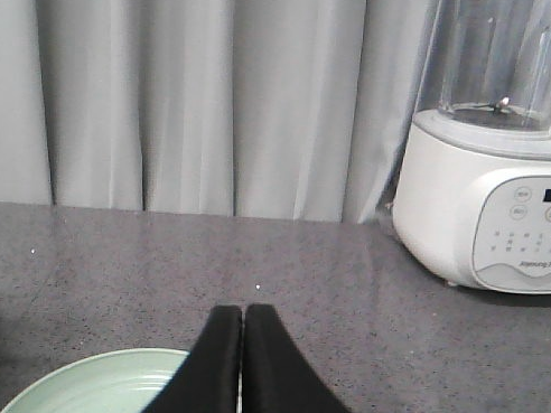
Say which is more distant from the camera: point 407,256 or the white blender @ 509,146.
1. the white blender @ 509,146
2. point 407,256
2
how far away is point 251,132 from the camera in this shot
1. 11.4 cm
2. 40.4 cm
3. 76.2 cm
4. 21.4 cm
3
I want to know how far point 407,256 is from the white blender @ 509,146.
1. 10.8 cm
2. 3.2 cm
3. 5.9 cm
4. 19.7 cm
4
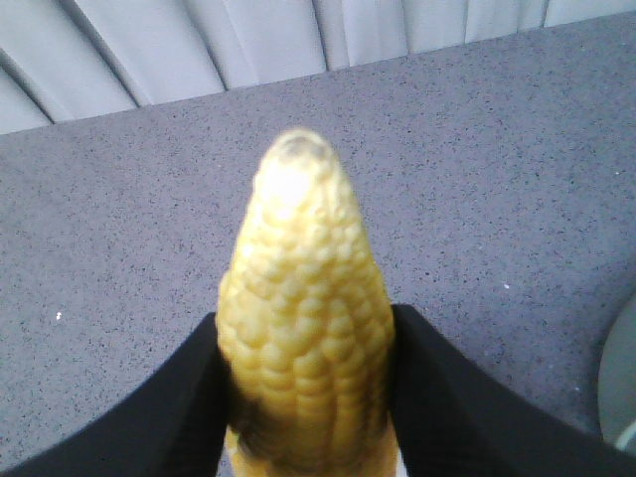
Say which is more distant from the camera: point 298,100 or the counter @ 497,150.
1. point 298,100
2. the counter @ 497,150
1
how far away is point 483,409 from the camera in this shot
1. 4.9 cm
2. 7.4 cm
3. 3.3 cm
2
I want to know how far point 483,409 is from the counter @ 497,150.
1. 45.2 cm
2. 98.5 cm
1
